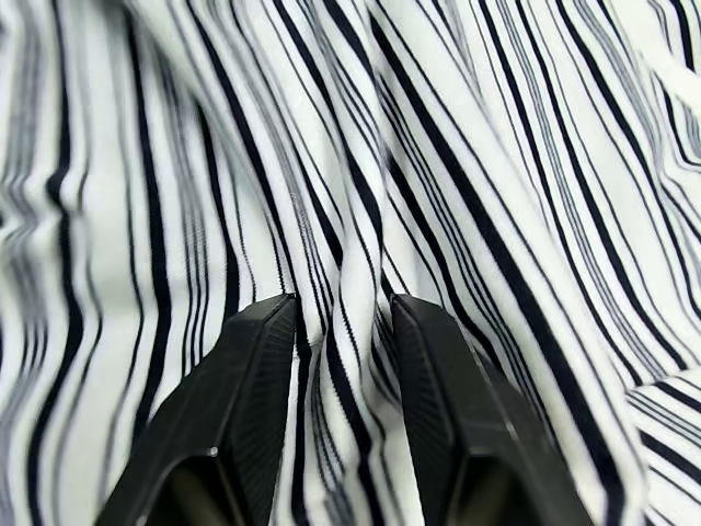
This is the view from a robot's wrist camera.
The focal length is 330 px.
Is it pixel [565, 104] or pixel [321, 207] that's farther from the camera?
pixel [565, 104]

Work out how far pixel [583, 225] is from the camera's viewpoint.
124 millimetres

Estimate the distance that separates pixel [552, 78] and pixel [321, 207].
108 millimetres

